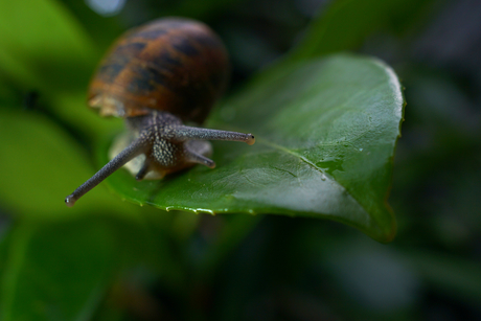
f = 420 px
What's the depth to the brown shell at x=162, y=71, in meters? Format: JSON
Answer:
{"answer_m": 0.08}
